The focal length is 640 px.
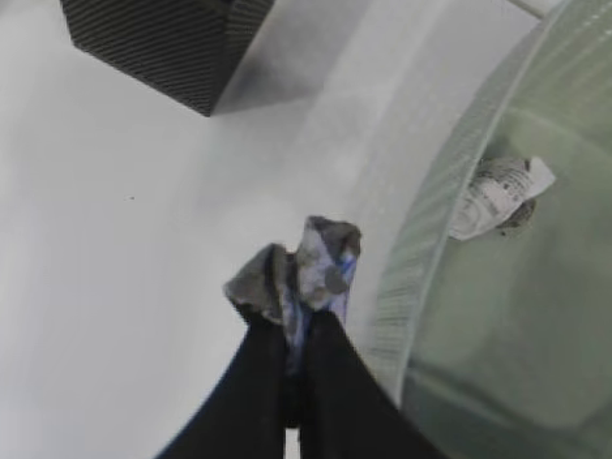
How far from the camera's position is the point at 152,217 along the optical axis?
283mm

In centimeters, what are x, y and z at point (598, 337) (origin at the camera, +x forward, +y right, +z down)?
(31.2, 13.9, 5.1)

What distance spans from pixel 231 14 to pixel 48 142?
0.118 m

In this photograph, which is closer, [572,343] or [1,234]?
[1,234]

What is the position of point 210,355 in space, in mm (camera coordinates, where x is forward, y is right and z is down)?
(278, -41, 54)

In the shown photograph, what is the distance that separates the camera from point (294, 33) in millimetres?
309

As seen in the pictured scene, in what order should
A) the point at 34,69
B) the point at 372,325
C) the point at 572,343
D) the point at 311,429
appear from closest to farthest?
the point at 311,429 < the point at 372,325 < the point at 34,69 < the point at 572,343

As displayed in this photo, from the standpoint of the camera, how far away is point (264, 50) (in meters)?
0.304

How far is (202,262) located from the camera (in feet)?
0.931

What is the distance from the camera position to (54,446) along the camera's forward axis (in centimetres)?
26.1

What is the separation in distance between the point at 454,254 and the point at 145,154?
15.0 centimetres

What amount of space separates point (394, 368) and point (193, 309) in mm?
112

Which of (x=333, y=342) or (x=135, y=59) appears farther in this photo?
(x=135, y=59)

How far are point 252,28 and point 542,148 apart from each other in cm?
15.6

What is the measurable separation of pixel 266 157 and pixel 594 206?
165mm

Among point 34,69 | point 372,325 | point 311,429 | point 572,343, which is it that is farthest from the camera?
point 572,343

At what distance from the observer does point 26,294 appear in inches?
10.54

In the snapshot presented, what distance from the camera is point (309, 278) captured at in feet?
0.379

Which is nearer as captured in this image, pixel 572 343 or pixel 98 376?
pixel 98 376

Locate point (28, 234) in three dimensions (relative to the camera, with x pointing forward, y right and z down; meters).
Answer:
(0.271, -0.118, 0.002)

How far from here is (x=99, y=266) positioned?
275mm

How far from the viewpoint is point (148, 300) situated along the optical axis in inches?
10.89

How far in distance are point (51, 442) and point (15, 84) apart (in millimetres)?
153
